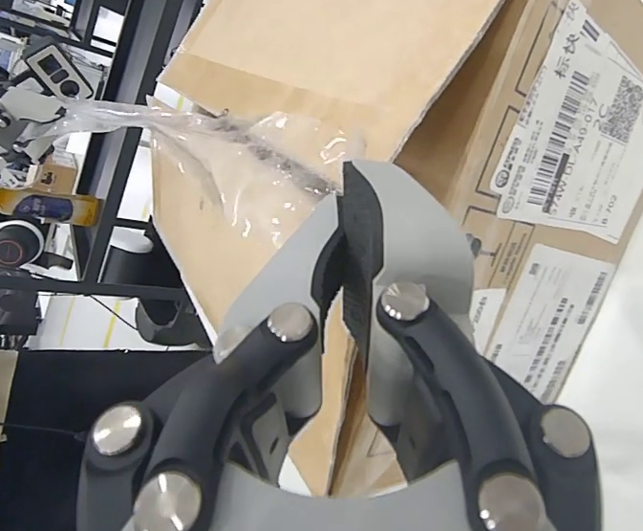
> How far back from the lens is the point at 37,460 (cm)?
93.2 cm
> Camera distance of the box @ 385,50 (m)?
0.166 m
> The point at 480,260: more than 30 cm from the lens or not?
nope
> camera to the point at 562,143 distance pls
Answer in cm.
17.3 cm
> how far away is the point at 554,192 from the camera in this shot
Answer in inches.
7.3 in
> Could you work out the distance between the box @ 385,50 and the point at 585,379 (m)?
0.221 m
